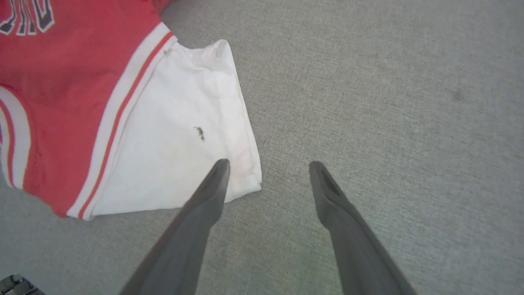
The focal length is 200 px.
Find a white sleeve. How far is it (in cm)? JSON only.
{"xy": [172, 123], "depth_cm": 14.8}
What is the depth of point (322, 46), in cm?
16.6
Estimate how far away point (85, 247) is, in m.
0.138
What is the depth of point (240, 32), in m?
0.175
